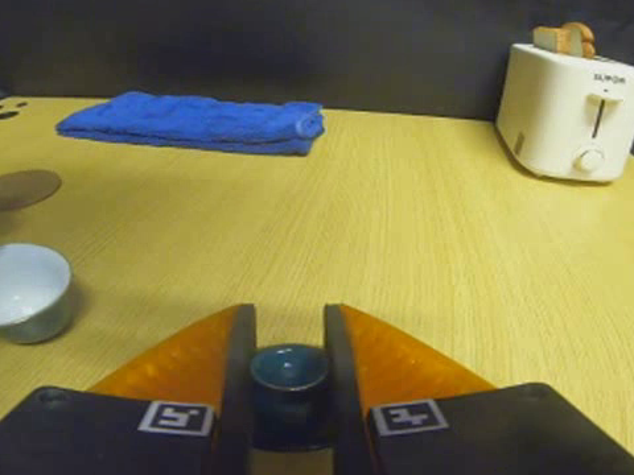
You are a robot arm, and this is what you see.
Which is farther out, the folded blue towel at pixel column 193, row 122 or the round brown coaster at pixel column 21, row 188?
the folded blue towel

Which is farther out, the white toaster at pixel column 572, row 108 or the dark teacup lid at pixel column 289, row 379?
the white toaster

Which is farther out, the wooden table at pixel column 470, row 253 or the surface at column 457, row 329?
the wooden table at pixel column 470, row 253

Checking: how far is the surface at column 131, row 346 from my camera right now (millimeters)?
234 mm

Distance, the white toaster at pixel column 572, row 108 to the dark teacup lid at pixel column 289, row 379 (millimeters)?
446 mm

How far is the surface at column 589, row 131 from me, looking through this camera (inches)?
16.0 in

